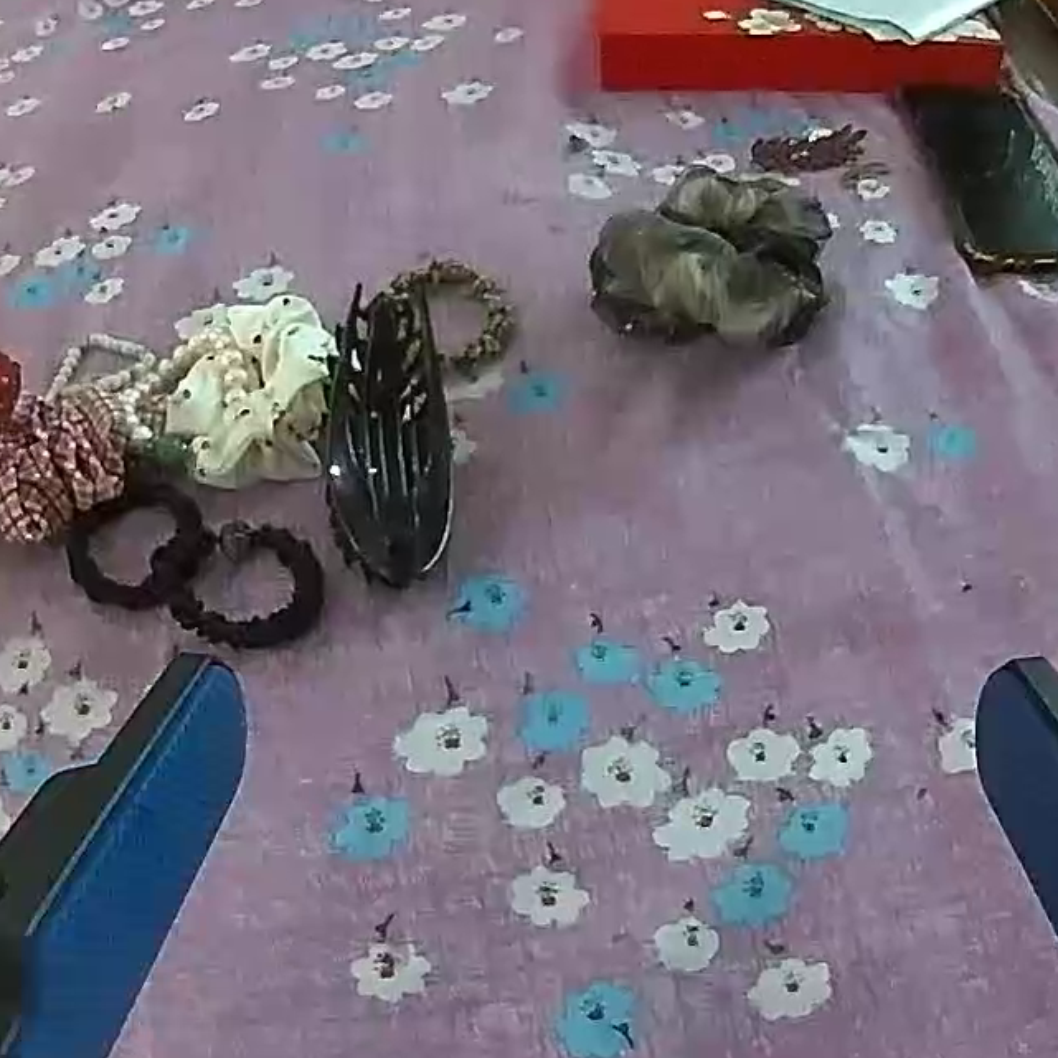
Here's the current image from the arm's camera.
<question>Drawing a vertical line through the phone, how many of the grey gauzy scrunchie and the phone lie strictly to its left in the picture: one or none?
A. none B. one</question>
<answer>B</answer>
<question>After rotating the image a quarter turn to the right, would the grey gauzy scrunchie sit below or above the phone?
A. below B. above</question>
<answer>B</answer>
